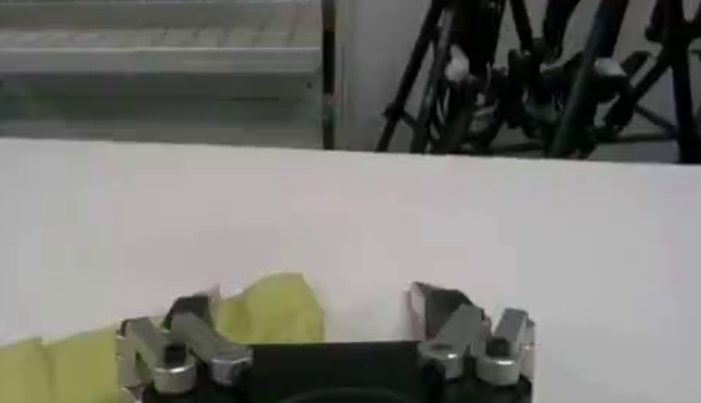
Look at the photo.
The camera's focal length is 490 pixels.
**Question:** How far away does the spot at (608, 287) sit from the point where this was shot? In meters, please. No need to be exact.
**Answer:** 0.24 meters.

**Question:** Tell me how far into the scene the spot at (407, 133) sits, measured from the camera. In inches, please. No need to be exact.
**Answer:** 50 inches.

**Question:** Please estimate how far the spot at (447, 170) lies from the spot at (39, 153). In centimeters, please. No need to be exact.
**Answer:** 29 centimeters.

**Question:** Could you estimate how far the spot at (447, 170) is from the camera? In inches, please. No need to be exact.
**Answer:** 13 inches.

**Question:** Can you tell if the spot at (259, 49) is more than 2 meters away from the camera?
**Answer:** No.

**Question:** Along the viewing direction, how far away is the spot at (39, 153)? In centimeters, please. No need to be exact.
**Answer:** 34 centimeters.

